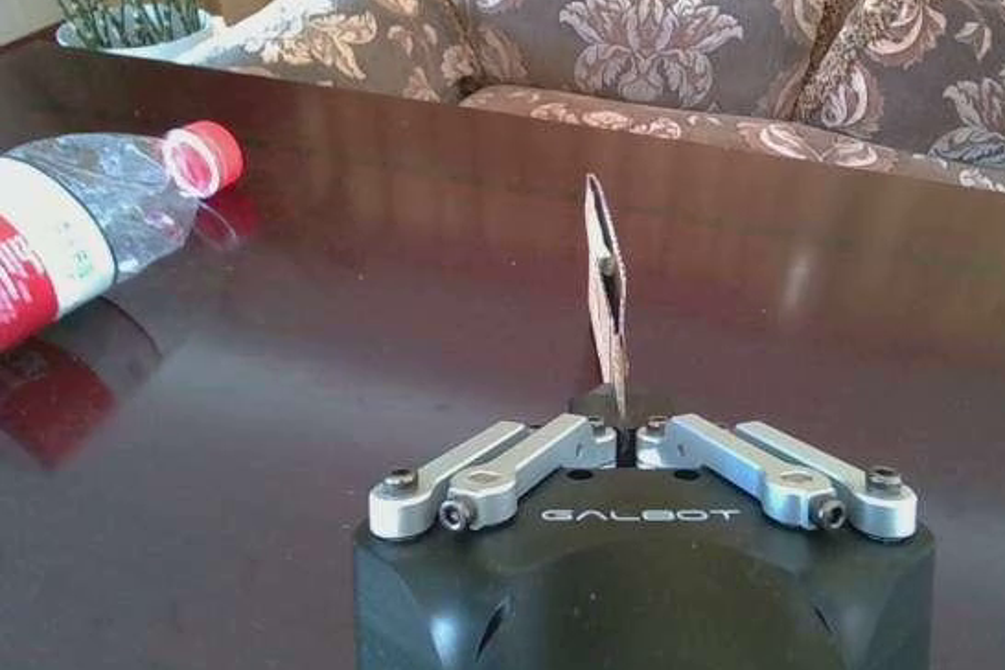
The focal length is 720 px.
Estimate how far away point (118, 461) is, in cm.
23.3
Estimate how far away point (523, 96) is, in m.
1.30
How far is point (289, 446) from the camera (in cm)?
24.0
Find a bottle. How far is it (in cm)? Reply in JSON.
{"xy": [96, 207], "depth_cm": 27.1}
